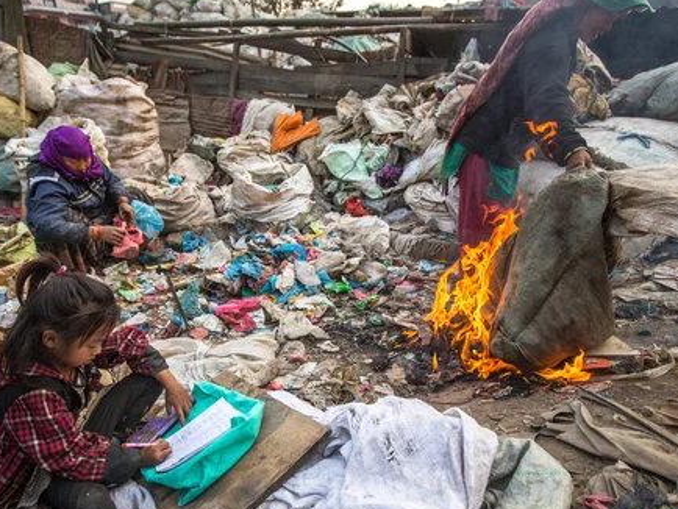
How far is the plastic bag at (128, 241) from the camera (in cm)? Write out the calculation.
Edges: (119, 216), (119, 259)
Actual size ~ 34.0 cm
Size in the image = 259 - 216 = 43 px
Focal length ~ 470 px
Depth = focal length * actual size / size in the image = 470 * 34.0 / 43 = 371.6 cm
